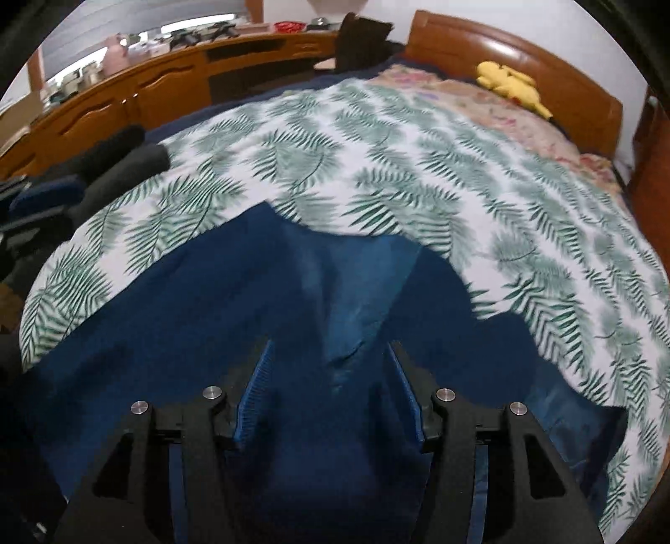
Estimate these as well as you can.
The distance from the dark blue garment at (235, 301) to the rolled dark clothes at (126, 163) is 13 in.
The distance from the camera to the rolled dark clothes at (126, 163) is 11 in.
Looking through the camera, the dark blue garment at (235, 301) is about 8 in away.
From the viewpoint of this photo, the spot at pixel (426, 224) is 11 in away.
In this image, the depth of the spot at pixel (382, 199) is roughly 12 in.
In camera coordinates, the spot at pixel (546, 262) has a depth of 10 in.
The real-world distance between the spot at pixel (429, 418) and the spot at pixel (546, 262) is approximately 13 in.
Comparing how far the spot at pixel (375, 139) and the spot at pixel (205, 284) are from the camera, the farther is the spot at pixel (375, 139).
